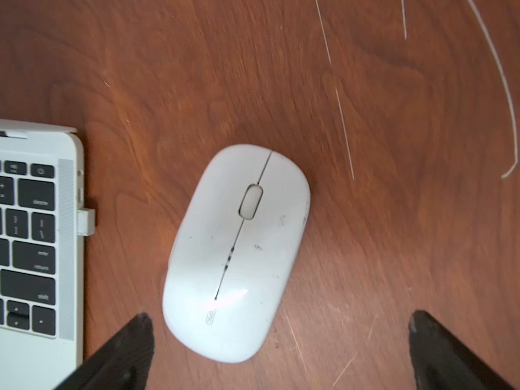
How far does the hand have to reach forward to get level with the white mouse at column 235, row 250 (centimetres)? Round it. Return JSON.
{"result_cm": 4}
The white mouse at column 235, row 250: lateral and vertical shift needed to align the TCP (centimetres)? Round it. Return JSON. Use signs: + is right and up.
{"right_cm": -2, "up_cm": 0}
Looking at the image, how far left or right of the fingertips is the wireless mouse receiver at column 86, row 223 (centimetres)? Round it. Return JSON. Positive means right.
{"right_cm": -12}
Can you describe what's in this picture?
A white computer mouse lies on a scratched brown wooden surface beside the edge of a silver laptop with black keys, with dark gripper fingers at the bottom.
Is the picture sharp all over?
The mouse and laptop are fairly clear, but the dark gripper tips at the bottom look blurry.
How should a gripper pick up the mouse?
Gently, gripping it across its sides
